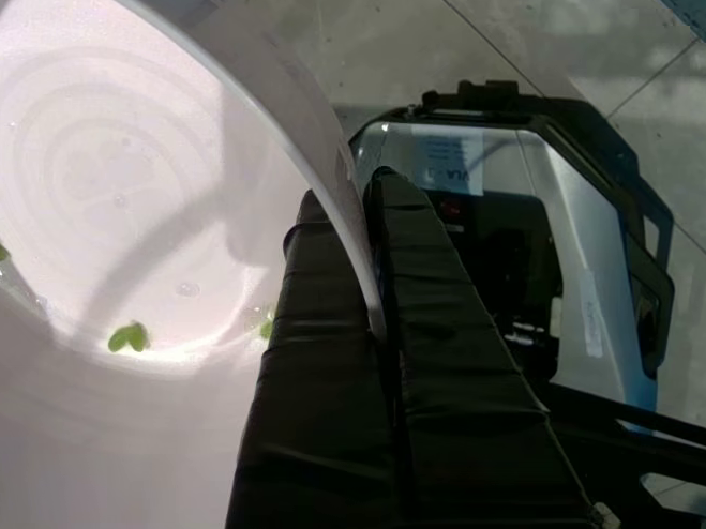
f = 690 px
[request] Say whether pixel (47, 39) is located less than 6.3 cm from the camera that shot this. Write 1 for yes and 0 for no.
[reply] 0
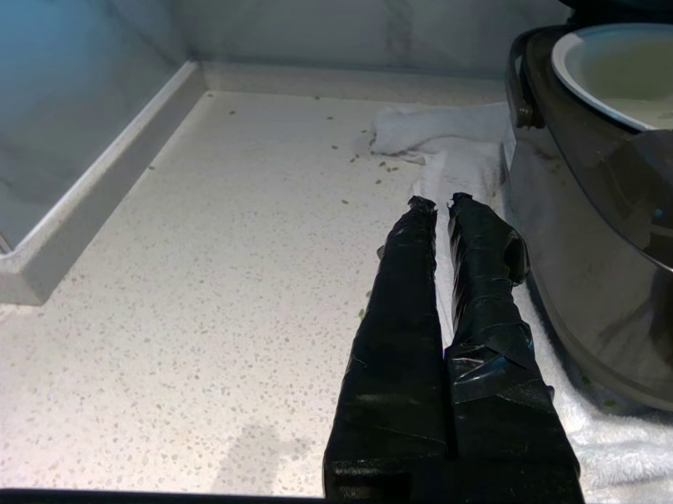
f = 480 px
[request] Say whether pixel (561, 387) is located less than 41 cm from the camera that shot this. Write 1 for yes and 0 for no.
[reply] 1
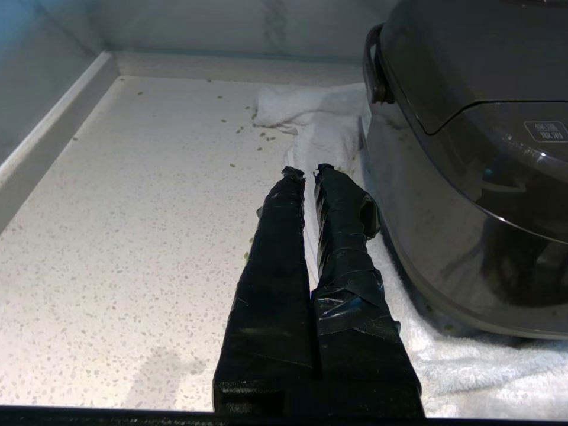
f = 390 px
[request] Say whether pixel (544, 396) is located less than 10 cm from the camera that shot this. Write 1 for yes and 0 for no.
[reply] 0
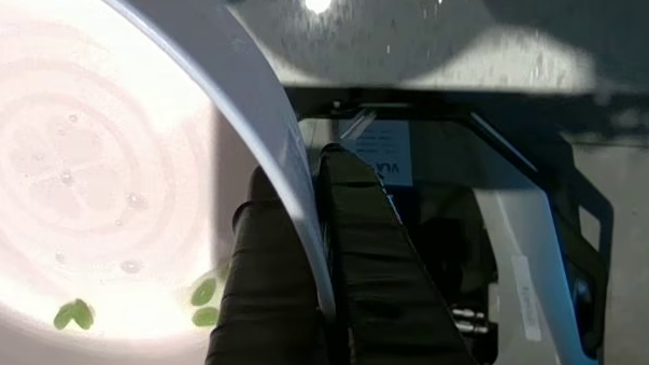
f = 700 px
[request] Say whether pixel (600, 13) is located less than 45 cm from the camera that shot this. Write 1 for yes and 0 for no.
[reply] 1
